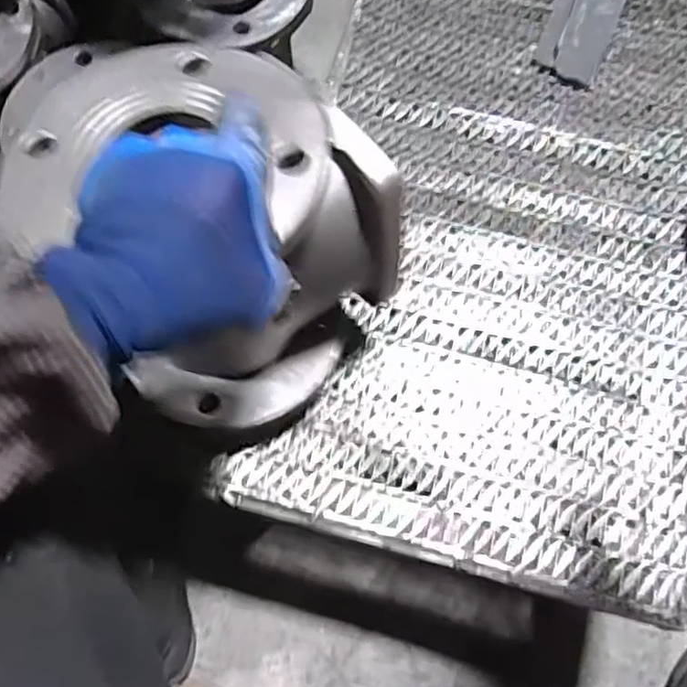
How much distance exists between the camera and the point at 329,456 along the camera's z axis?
530 mm

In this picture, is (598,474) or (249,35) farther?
(249,35)

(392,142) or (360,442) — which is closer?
(360,442)

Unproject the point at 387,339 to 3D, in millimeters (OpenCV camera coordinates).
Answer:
(37, -3, 561)

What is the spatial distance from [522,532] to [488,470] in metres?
0.053

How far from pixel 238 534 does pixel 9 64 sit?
513 millimetres

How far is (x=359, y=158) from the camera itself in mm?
385

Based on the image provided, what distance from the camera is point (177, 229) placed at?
0.291 meters

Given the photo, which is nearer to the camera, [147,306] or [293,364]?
[147,306]

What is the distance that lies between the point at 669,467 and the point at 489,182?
287 millimetres

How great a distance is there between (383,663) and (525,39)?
62.9 centimetres

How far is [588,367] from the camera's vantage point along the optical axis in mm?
554

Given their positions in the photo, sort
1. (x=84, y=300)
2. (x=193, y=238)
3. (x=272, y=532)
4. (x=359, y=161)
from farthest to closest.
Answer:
(x=272, y=532)
(x=359, y=161)
(x=193, y=238)
(x=84, y=300)

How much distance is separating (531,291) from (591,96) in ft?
0.694

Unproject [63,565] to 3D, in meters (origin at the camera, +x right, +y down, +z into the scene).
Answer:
(-0.140, 0.111, 0.335)

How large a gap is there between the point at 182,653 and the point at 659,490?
433 mm

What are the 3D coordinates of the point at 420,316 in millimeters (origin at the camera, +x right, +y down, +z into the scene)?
(66, -24, 571)

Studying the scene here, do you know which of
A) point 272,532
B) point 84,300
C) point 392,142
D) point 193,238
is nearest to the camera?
point 84,300

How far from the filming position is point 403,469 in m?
0.528

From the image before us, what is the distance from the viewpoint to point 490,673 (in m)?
0.662

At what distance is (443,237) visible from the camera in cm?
59.4

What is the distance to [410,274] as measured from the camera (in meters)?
0.581

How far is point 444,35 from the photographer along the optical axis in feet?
2.165
